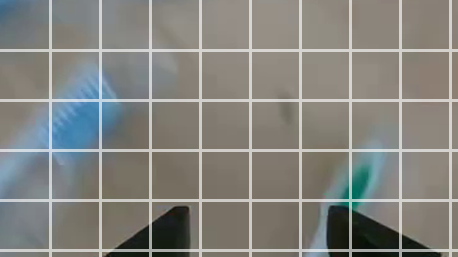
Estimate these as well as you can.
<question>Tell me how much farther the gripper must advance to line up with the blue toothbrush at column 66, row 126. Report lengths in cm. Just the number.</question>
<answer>3.5</answer>
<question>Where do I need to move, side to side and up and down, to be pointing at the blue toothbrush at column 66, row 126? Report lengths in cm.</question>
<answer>6.2 to the left, 1.6 up</answer>
